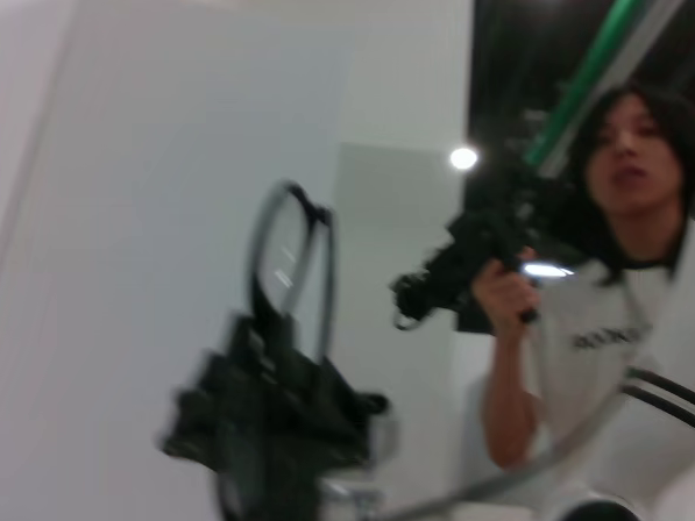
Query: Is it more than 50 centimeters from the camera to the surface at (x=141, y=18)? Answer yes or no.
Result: yes
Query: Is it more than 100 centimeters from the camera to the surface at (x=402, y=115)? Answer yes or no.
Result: yes
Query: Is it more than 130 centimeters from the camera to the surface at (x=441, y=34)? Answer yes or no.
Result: yes
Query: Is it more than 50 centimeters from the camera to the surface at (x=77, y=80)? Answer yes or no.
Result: yes
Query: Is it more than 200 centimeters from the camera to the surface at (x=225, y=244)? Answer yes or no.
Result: no
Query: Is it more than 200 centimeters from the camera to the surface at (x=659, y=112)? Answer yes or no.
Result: no
